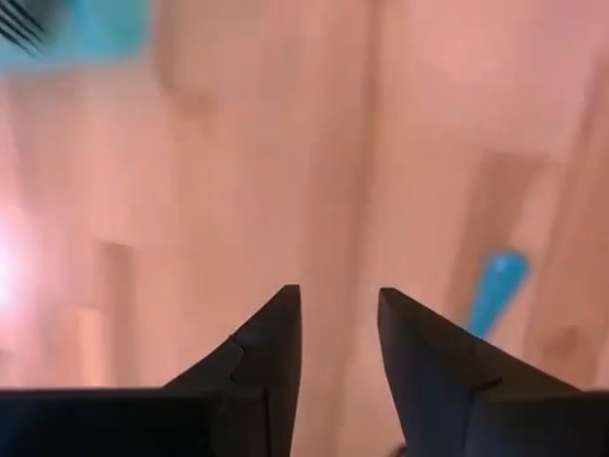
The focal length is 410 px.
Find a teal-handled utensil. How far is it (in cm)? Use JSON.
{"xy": [506, 268], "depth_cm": 22.4}
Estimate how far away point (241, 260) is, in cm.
25.5
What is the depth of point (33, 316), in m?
0.304
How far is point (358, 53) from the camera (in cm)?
20.8
